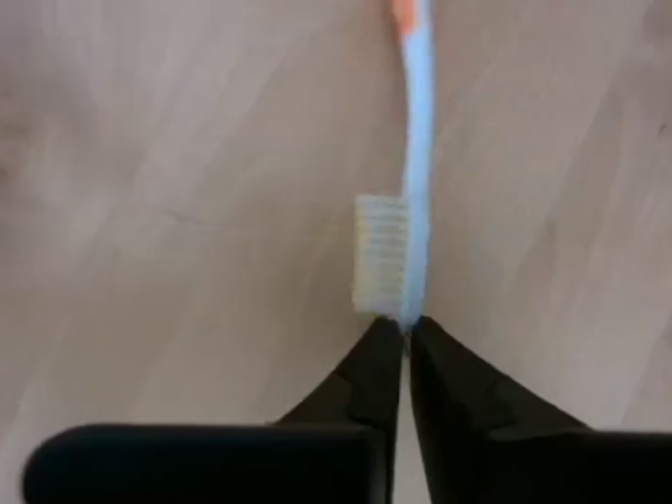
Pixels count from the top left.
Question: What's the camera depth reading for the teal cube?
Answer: I don't see any teal cube in this image.

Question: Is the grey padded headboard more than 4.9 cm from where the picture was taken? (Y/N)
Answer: No grey padded headboard in view, so I can't say.

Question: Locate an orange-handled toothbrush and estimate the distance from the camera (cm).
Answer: 412,167, 10.9 cm

